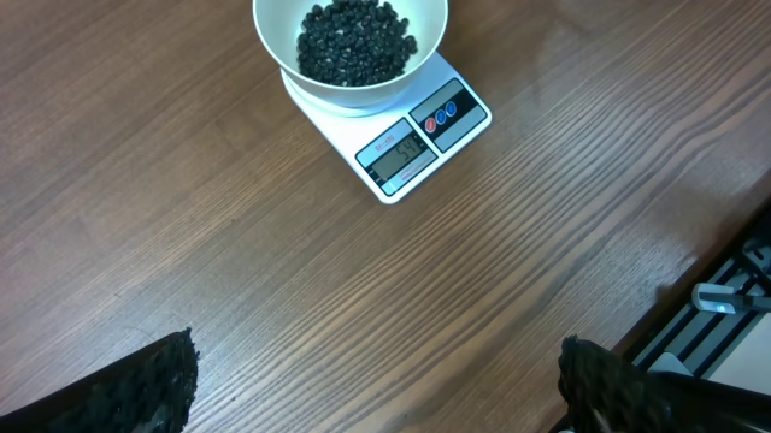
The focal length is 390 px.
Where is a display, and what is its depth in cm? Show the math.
Position in the image: (405, 150)
Endpoints: (377, 174), (417, 142)
Apparent size = sqrt((417 - 377)^2 + (174 - 142)^2) = 51 px
Actual size: about 5.3 cm
Distance = focal length * actual size / apparent size = 390 * 5.3 / 51 = 40.5 cm
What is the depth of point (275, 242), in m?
0.39
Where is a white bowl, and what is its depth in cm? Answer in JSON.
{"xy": [427, 23], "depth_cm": 37.6}
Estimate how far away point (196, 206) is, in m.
0.39
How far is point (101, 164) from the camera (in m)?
0.40
